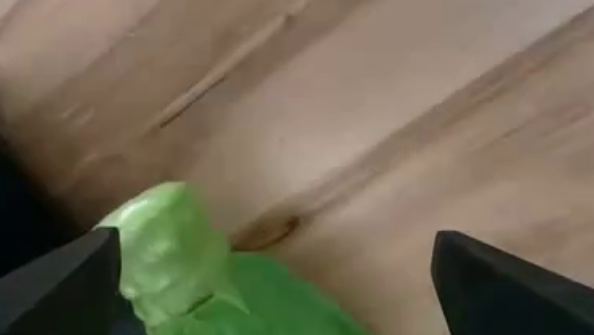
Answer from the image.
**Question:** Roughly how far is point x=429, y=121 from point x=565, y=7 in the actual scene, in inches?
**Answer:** 1.7

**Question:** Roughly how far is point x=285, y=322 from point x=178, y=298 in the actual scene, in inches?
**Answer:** 1.3

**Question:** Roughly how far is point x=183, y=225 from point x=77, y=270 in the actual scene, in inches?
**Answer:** 2.6

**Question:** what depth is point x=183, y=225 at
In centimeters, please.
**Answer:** 14.4

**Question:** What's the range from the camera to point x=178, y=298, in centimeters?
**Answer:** 14.5

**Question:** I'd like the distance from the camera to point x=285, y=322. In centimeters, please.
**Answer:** 15.5

